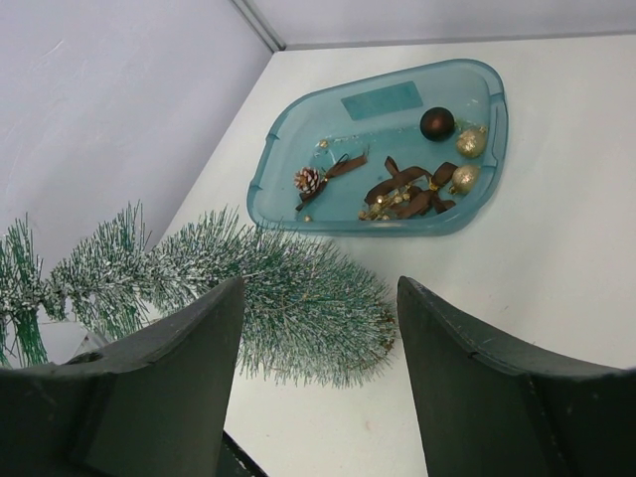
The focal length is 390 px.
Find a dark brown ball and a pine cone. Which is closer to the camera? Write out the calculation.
Dark brown ball: at (435, 123), depth: about 53.8 cm
Pine cone: at (308, 179), depth: about 63.0 cm
Comparison: 53.8 < 63.0
Closer to the camera: dark brown ball
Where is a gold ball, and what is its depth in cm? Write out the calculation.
Position in the image: (471, 141)
Endpoints: (471, 127), (471, 157)
Apparent size = 157 - 127 = 30 px
Actual size: about 4.0 cm
Distance = focal length * actual size / apparent size = 390 * 4.0 / 30 = 52.0 cm
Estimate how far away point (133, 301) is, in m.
0.206
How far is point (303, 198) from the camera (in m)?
0.648
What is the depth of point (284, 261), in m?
0.269
